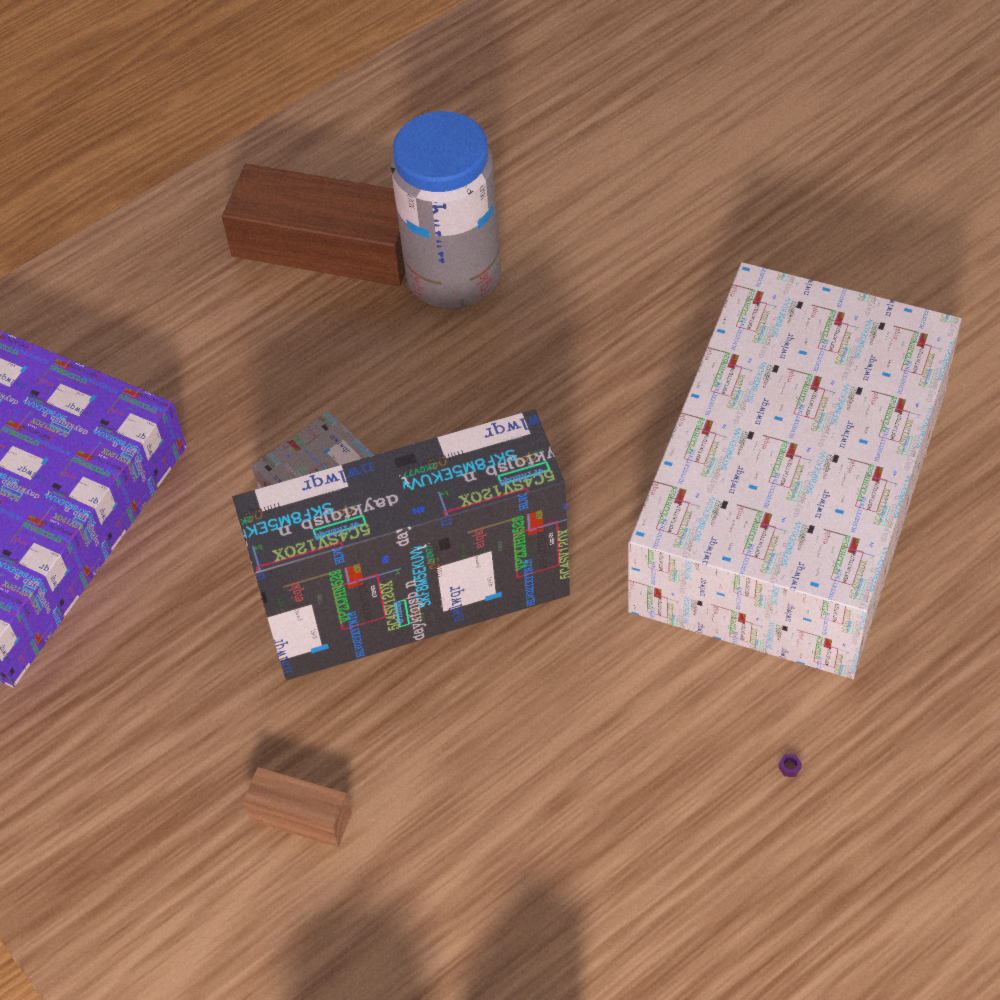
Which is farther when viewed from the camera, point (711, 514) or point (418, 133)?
point (418, 133)

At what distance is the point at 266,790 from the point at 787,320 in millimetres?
478

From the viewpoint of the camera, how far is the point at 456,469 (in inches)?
51.37

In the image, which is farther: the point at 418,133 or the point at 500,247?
the point at 500,247

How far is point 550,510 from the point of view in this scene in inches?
51.86

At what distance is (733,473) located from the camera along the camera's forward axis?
135.3cm

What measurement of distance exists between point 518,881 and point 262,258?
1.804ft

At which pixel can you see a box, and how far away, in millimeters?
(408, 543), 1297 millimeters

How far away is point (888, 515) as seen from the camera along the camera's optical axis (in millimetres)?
1330

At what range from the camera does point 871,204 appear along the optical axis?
1.593 metres

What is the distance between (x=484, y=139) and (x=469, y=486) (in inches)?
11.48

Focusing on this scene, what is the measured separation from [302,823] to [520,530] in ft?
0.764

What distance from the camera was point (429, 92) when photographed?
1.681m

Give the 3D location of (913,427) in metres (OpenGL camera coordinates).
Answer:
(0.275, 0.048, -1.366)

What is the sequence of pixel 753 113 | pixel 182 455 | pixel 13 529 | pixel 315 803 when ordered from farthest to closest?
1. pixel 753 113
2. pixel 182 455
3. pixel 13 529
4. pixel 315 803

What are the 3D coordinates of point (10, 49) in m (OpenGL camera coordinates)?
(-0.652, 0.600, -2.736)

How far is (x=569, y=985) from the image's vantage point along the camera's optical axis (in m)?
1.262

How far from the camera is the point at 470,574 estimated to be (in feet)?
4.430
